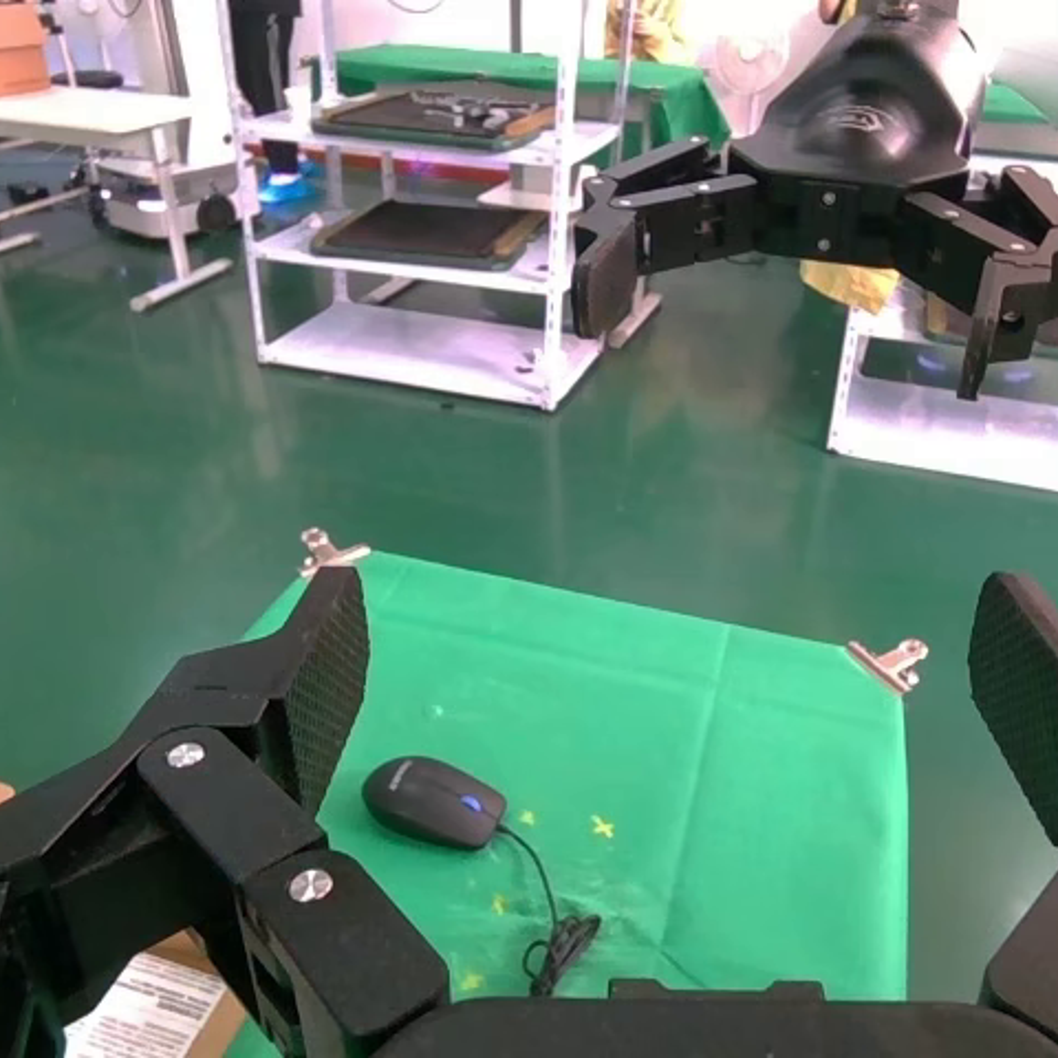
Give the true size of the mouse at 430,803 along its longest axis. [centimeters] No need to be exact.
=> It measures roughly 9 centimetres.
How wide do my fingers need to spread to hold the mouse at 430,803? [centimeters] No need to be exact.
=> Maybe 5 centimetres.
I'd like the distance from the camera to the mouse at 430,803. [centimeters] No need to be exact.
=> Its depth is about 66 centimetres.
